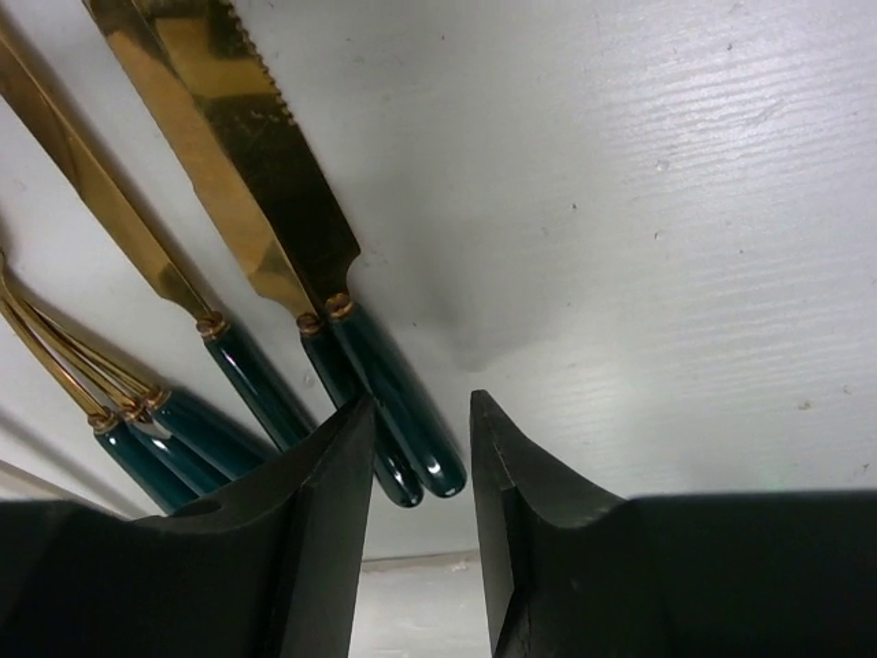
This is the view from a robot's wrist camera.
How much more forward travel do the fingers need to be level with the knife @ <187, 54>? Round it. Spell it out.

one inch

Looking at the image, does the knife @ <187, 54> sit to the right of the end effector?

no

